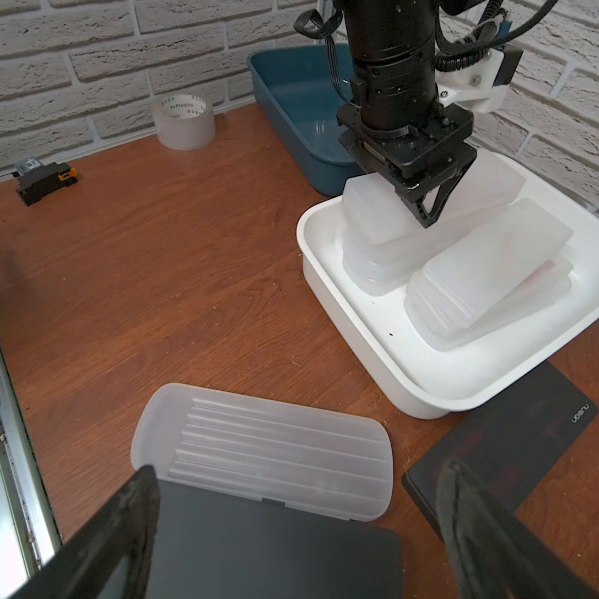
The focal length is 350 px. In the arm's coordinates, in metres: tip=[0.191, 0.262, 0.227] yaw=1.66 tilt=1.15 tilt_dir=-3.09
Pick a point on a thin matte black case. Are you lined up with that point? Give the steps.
Thin matte black case: pixel (274, 549)
Spot straight below the gripper: (277, 547)
Gap right in the image ≈ -0.002 m
Gap up in the image ≈ -0.001 m
Image right, in the arm's axes = (cos(yaw), sin(yaw)) = (cos(1.66), sin(1.66)) = (-0.089, 0.996)
Image up, in the arm's axes = (-sin(yaw), cos(yaw)) = (-0.996, -0.089)
Move = gap right × image right + gap up × image up = -0.002 × (-0.089, 0.996) + (-0.001) × (-0.996, -0.089) = (0.001, -0.002) m
New position = tip + move = (0.191, 0.262) + (0.001, -0.002) = (0.192, 0.260) m
Length of the move = √(0.001² + (-0.002)²) = 0.002 m
Lined up (within 0.02 m)? 0.002 < 0.02, so yes
